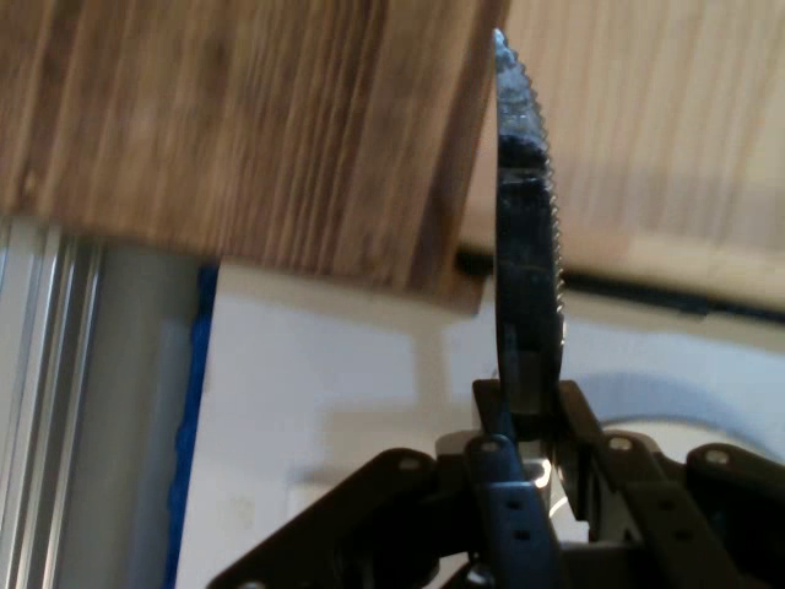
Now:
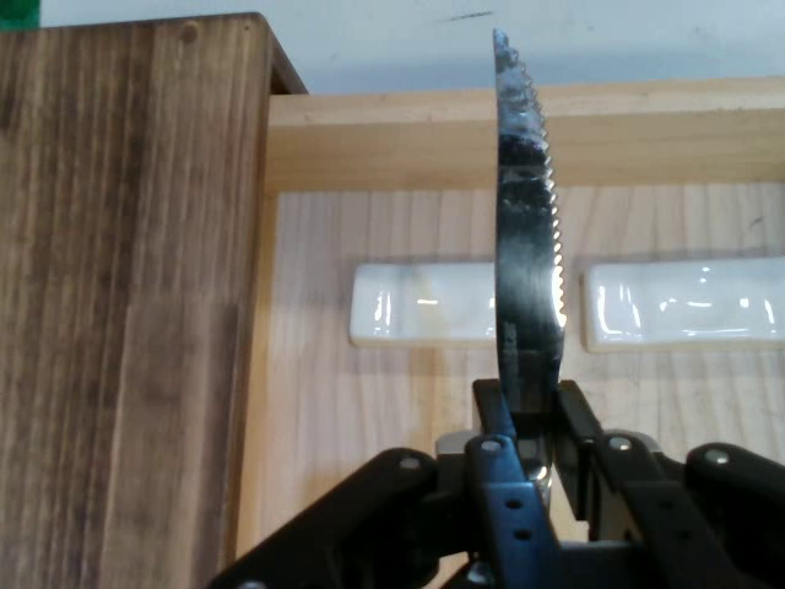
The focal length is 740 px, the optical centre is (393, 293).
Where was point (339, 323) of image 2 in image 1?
out of view
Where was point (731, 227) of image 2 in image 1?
out of view
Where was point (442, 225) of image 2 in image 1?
out of view
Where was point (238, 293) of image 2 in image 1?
out of view
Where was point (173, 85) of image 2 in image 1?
out of view
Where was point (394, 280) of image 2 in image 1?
out of view
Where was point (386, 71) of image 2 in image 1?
out of view
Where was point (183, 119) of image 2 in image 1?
out of view
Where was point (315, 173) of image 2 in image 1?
out of view
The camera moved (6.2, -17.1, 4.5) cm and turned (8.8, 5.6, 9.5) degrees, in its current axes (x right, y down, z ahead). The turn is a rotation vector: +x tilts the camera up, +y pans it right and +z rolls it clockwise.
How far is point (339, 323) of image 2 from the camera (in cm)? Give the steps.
Same point in image 1: out of view, so can't triangulate
Depth: about 40.9 cm
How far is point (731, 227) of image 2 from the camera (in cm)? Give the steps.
Same point in image 1: out of view, so can't triangulate
Depth: about 38.9 cm
